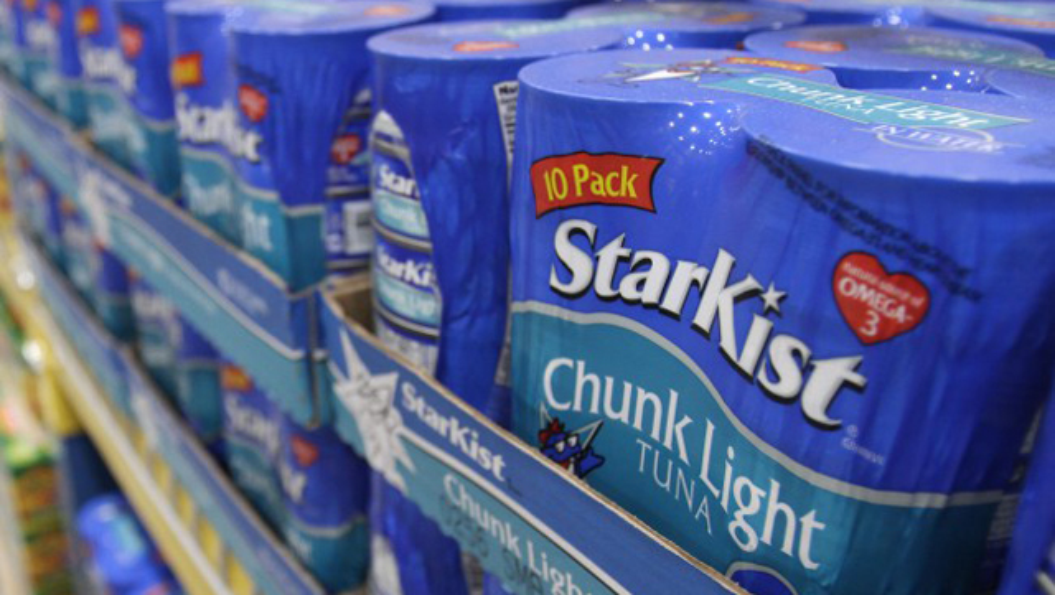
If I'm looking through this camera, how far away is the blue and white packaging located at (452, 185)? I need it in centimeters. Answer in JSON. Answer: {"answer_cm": 51.9}
